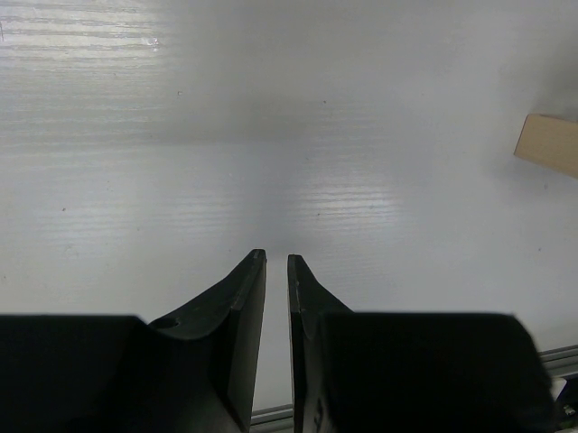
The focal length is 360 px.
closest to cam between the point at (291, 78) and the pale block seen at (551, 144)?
Closer: the point at (291, 78)

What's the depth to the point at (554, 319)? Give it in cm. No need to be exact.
That's 36 cm.

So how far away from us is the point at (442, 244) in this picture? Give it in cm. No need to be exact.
About 27 cm.

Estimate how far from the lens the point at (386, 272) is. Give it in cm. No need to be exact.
About 27 cm from the camera.

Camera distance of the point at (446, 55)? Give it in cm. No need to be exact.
It's about 21 cm away.

